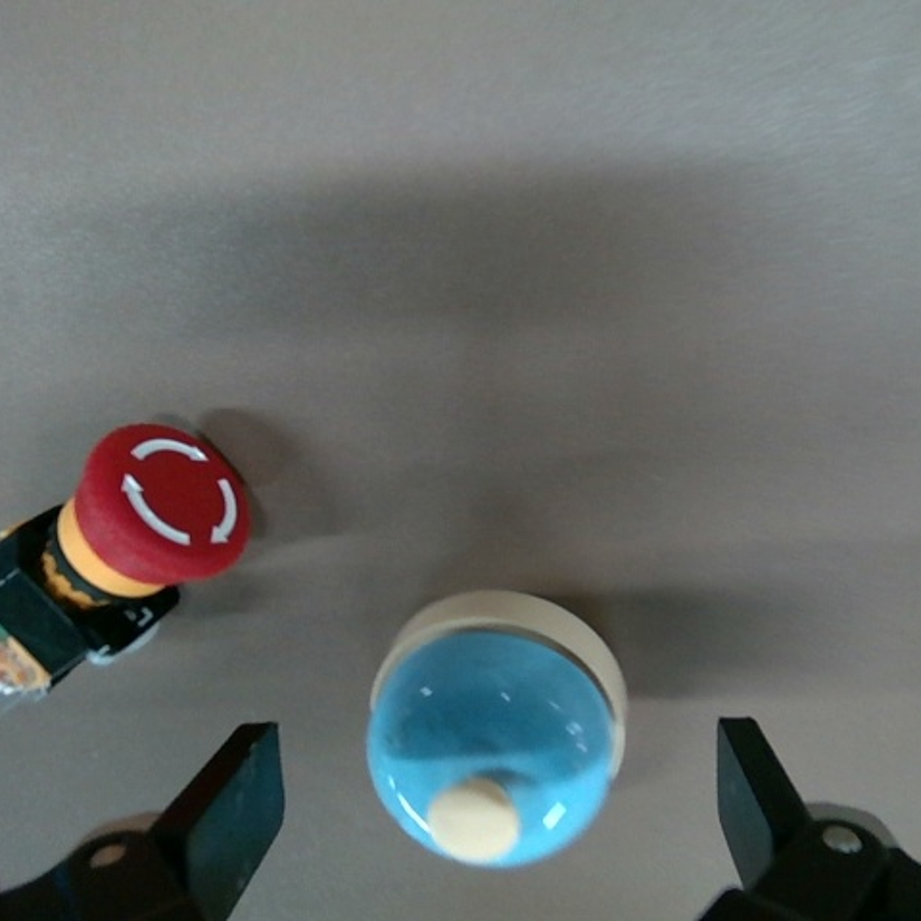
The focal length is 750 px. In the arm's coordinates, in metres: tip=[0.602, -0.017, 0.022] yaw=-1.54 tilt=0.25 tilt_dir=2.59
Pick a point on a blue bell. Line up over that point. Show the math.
Blue bell: pixel (495, 739)
Going straight down, the gripper lands at: (498, 733)
Gap right in the picture ≈ 0.000 m
Gap up in the picture ≈ 0.002 m
Picture right, in the arm's axes = (cos(yaw), sin(yaw)) = (cos(-1.54), sin(-1.54)) = (0.031, -1.000)
Picture up, in the arm's axes = (-sin(yaw), cos(yaw)) = (1.000, 0.031)
Move = gap right × picture right + gap up × picture up = 0.000 × (0.031, -1.000) + 0.002 × (1.000, 0.031) = (0.002, 0.000) m
Goal = tip + move = (0.602, -0.017) + (0.002, 0.000) = (0.604, -0.017) m
Distance to move = √(0.002² + 0.000²) = 0.002 m
Lined up to begin with (within 0.02 m)? 0.002 < 0.02, so yes
